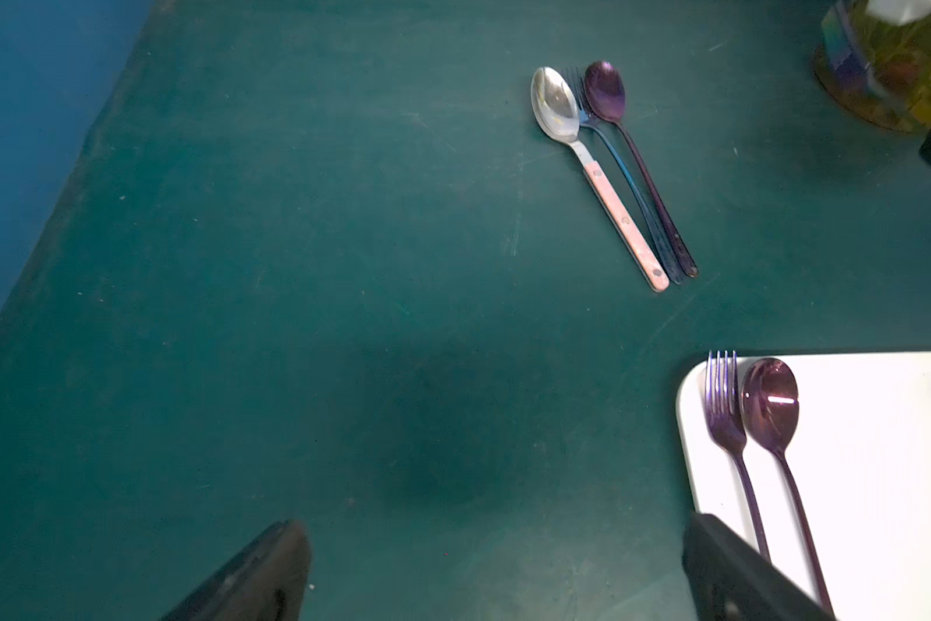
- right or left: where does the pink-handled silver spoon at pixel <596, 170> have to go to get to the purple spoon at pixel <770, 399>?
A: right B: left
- A
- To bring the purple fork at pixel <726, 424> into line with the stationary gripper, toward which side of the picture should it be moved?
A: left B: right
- A
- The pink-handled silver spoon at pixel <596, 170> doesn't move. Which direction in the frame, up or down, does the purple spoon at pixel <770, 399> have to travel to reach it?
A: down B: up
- B
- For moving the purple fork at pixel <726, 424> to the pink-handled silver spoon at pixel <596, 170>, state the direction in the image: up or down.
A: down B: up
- B
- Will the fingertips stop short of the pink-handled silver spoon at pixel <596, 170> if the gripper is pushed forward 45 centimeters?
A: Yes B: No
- B
